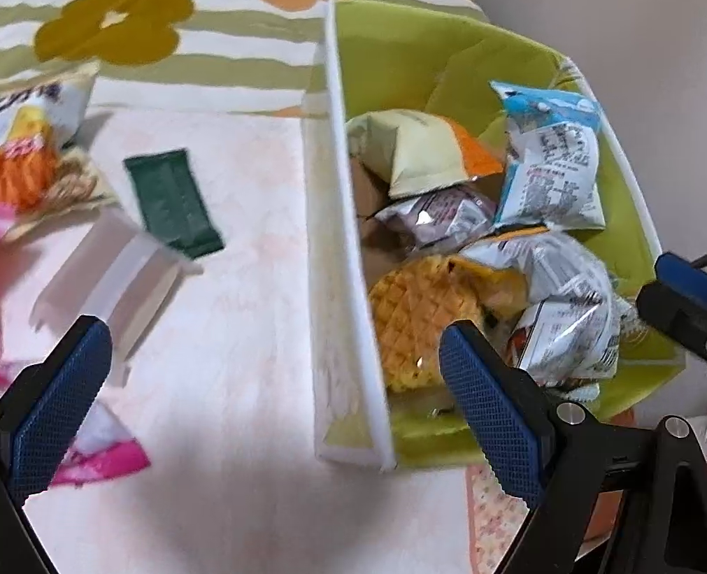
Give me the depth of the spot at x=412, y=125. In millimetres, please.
300

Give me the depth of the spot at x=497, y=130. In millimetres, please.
413

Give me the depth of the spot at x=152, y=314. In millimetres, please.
258

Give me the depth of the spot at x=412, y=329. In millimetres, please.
266

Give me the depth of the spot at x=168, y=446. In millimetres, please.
247

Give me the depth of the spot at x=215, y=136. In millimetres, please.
332

